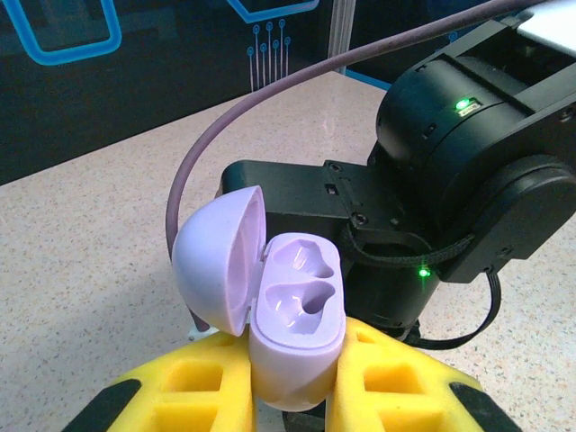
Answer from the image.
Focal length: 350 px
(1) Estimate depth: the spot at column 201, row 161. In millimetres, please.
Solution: 571 millimetres
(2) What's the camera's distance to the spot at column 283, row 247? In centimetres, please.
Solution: 9.5 centimetres
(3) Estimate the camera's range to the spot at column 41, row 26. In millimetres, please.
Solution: 462 millimetres
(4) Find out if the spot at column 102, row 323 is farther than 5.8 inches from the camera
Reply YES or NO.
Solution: YES
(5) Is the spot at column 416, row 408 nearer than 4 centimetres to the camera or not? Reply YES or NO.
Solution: NO
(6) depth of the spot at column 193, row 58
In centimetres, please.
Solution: 64.1 centimetres
